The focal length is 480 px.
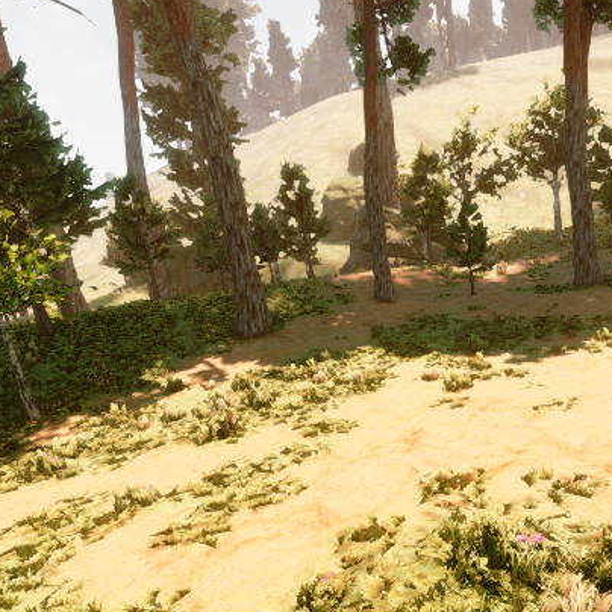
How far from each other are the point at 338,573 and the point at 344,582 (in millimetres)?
260

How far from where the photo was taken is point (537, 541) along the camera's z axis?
348cm

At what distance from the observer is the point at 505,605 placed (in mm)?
2915

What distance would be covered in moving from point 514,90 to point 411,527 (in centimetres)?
7152

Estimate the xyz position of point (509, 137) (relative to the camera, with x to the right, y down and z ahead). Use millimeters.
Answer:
(12940, -10458, 30726)

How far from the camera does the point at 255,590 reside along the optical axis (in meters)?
4.04

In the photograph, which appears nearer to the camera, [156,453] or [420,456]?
[420,456]

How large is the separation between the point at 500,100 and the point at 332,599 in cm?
6732

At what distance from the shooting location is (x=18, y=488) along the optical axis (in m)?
9.24

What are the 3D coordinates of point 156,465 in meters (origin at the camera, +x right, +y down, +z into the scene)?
(-2.58, 2.85, 8.62)

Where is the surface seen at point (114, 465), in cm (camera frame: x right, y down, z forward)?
(-348, 300, 913)

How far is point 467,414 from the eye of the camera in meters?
7.45

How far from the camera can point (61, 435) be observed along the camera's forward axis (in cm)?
1149

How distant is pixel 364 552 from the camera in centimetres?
407

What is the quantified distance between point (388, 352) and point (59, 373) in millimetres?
10000

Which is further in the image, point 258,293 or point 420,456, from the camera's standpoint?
point 258,293

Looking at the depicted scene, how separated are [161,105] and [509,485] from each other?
3759cm

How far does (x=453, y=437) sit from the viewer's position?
6565 millimetres

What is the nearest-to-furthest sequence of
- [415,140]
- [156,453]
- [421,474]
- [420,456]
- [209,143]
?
[421,474], [420,456], [156,453], [209,143], [415,140]

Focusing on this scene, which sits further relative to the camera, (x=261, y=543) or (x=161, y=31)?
(x=161, y=31)

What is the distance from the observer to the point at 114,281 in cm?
5804

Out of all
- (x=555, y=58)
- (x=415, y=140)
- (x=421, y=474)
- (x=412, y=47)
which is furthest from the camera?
(x=555, y=58)

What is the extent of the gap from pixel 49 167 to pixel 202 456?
14.2 meters
